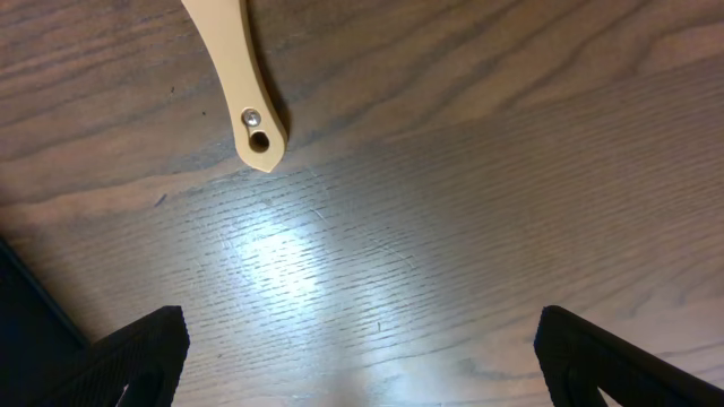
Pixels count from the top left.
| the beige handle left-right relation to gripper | Left |
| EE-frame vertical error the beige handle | Up by 0.078 m |
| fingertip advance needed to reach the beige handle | 0.109 m |
